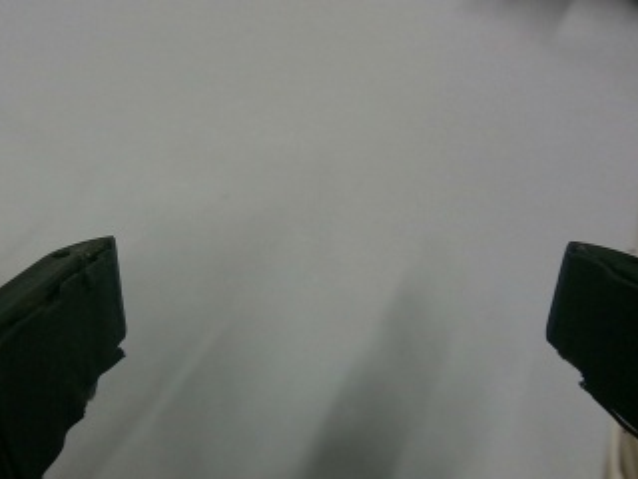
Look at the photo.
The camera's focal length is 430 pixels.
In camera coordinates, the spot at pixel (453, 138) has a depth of 20.5 cm.
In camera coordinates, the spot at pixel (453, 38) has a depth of 25.4 cm.
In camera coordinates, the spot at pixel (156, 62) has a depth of 18.7 cm.
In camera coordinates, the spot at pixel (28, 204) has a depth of 13.7 cm.
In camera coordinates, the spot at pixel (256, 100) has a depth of 18.8 cm.
